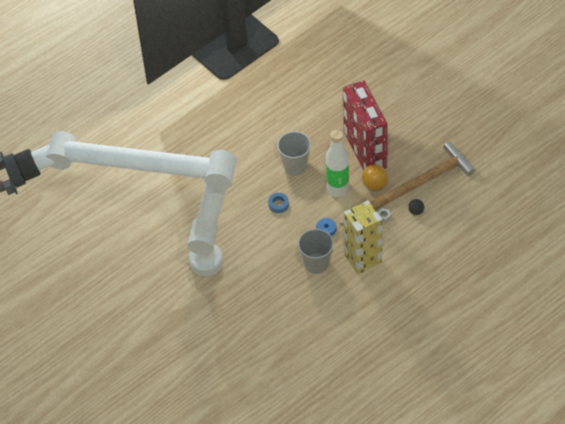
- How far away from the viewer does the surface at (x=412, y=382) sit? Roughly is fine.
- 4.4m
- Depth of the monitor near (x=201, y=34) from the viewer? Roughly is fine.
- 4.9m
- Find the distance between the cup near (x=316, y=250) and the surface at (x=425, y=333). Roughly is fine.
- 0.4m
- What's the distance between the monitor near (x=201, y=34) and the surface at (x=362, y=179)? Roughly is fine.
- 0.6m
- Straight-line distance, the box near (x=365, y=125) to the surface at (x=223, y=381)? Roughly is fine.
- 0.8m
